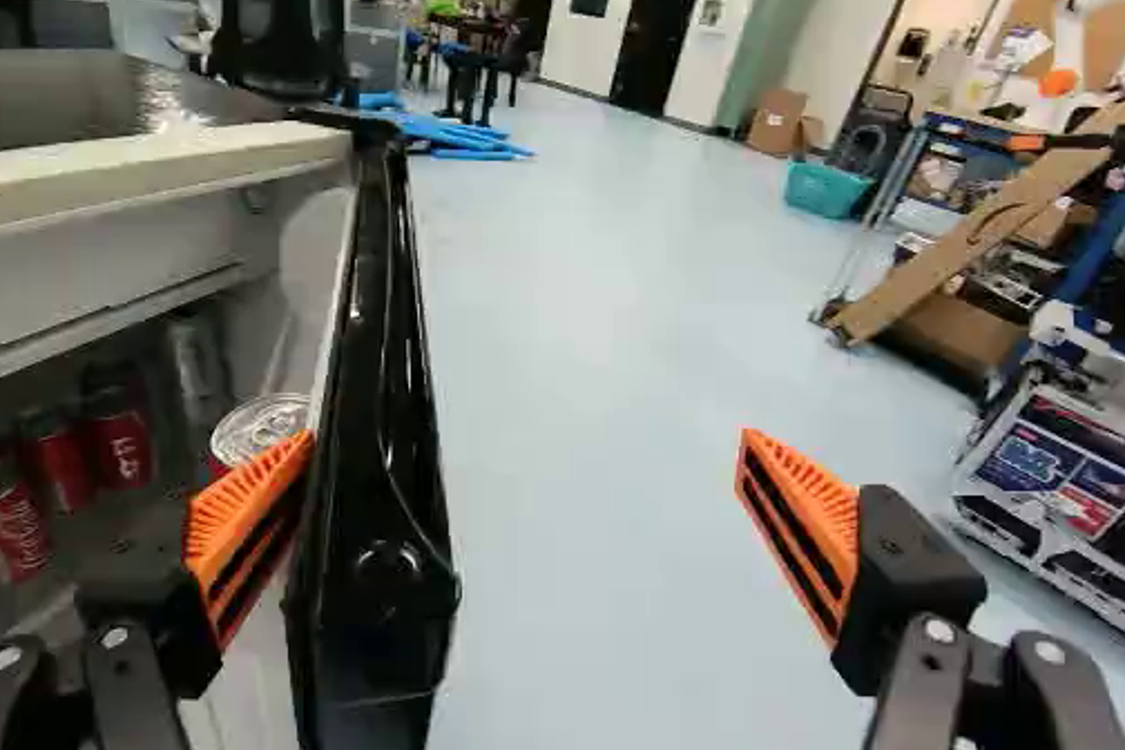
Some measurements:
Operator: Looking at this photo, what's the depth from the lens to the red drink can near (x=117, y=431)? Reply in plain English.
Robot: The depth is 0.551 meters.
